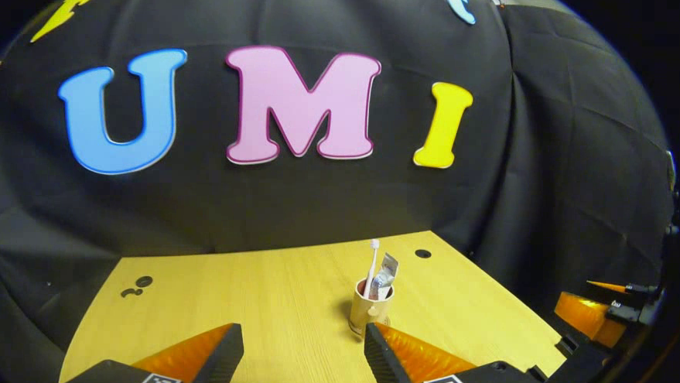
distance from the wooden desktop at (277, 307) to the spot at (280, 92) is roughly 0.536 m
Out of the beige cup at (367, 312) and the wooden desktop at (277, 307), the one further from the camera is the wooden desktop.
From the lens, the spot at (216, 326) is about 0.390 m away.
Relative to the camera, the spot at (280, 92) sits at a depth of 0.489 m.
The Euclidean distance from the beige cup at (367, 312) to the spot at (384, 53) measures 0.648 m.
